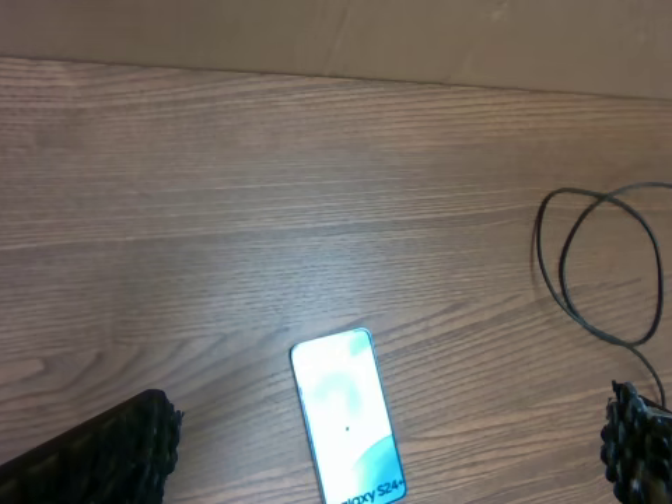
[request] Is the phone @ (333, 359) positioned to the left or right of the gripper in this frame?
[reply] I'd say left.
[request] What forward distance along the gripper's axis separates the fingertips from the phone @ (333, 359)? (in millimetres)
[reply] I'd say 259 mm.
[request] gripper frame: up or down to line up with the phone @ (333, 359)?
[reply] It's down in the gripper's frame.
